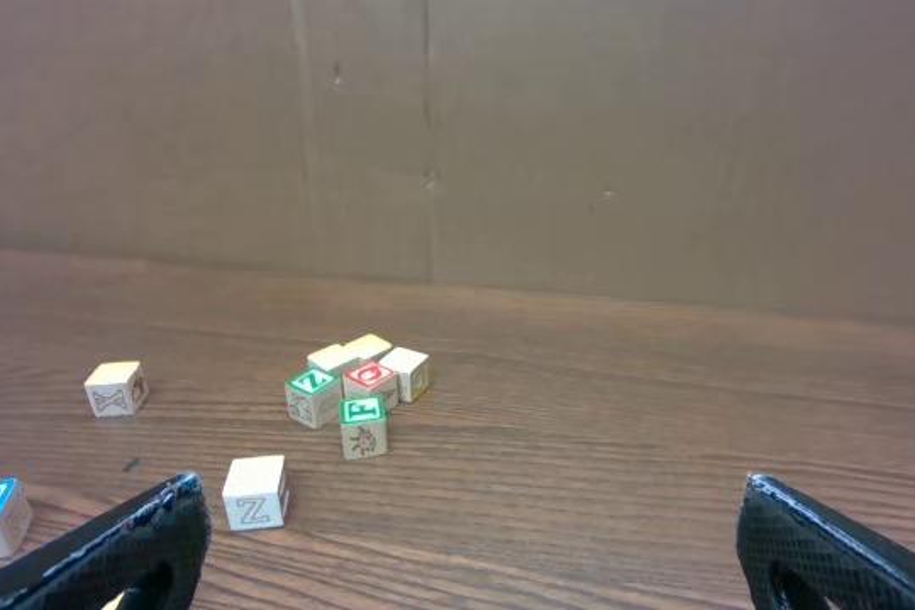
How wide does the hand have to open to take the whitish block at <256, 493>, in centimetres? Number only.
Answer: 3.4
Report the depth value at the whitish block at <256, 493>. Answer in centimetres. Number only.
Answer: 31.2
